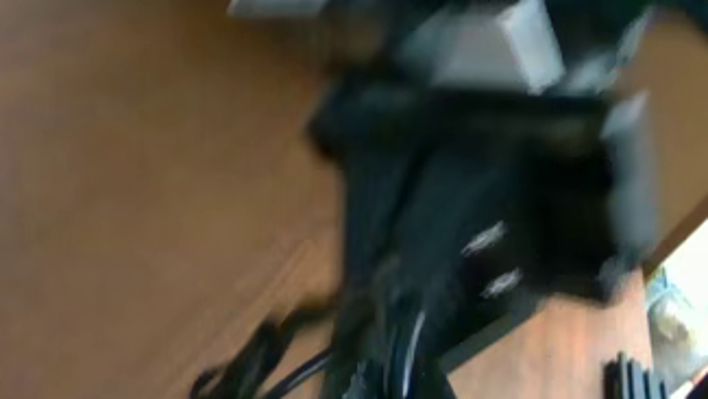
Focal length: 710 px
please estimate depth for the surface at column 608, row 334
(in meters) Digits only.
0.784
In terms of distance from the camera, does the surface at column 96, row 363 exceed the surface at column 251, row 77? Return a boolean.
false
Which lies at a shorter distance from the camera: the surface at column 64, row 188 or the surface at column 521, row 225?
surface at column 521, row 225
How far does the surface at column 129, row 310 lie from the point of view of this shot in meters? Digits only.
0.494
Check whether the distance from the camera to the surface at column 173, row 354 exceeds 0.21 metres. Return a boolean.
true
